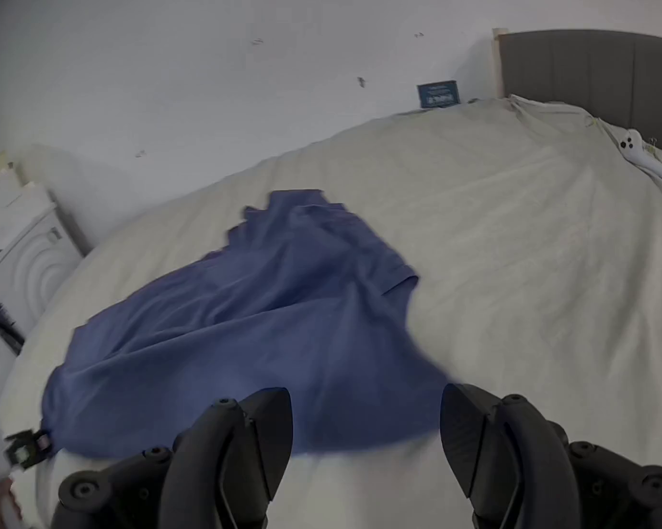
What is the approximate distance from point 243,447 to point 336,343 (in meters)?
0.158

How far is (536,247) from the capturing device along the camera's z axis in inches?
9.37

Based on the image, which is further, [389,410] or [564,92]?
[564,92]

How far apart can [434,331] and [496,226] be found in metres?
0.166

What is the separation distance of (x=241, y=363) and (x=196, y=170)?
1.088 m

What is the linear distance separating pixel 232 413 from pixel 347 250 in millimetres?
250

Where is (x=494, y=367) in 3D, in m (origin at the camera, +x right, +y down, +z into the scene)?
(0.121, 0.079, 0.170)

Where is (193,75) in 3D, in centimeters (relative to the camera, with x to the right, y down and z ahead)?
(-56.9, -73.4, 83.2)

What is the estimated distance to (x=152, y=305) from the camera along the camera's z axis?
37.3 centimetres

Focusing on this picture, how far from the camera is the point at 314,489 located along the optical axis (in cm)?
14.6

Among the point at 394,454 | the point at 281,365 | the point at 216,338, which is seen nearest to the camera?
the point at 394,454

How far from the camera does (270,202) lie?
47.6cm

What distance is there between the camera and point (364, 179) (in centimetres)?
49.3

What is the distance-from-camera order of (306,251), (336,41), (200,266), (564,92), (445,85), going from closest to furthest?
(306,251), (200,266), (564,92), (336,41), (445,85)

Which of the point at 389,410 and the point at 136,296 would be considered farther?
the point at 136,296

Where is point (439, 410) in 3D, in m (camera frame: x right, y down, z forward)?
(0.069, 0.097, 0.154)

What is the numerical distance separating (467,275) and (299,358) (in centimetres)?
17.8

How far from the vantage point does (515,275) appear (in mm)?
224

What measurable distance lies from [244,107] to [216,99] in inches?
4.82

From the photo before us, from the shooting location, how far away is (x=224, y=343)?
252mm

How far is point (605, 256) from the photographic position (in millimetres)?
190

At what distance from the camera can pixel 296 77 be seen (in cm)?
88.9
